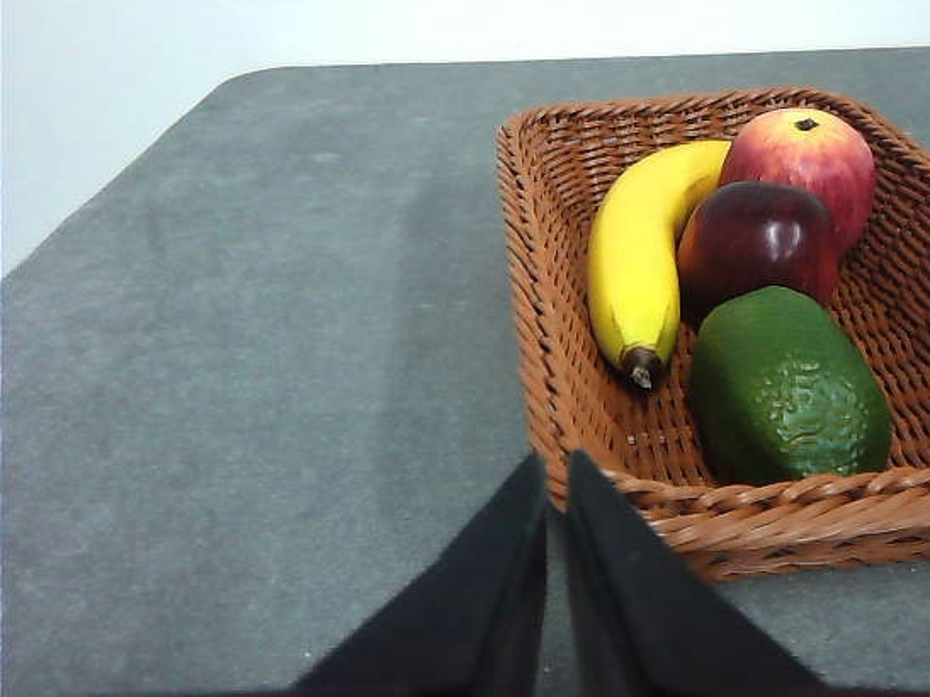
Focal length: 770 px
<question>Reading the photo row by row from the bottom, which of the banana located at (640,220) or the avocado located at (788,403) would you reach first? Return JSON.</question>
<answer>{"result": "the avocado"}</answer>
<question>If the robot turns its camera a little to the right, does the avocado located at (788,403) move toward the middle of the view? Return JSON.</question>
<answer>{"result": "yes"}</answer>
<question>If the banana located at (640,220) were stacked directly on top of the avocado located at (788,403), which way would the banana located at (640,220) have to shift sideways in the image: right or left? Return JSON.</question>
<answer>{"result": "right"}</answer>
<question>If a depth cutoff kept only the closer of the avocado located at (788,403) and the banana located at (640,220), would the avocado located at (788,403) be kept? Return JSON.</question>
<answer>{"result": "yes"}</answer>
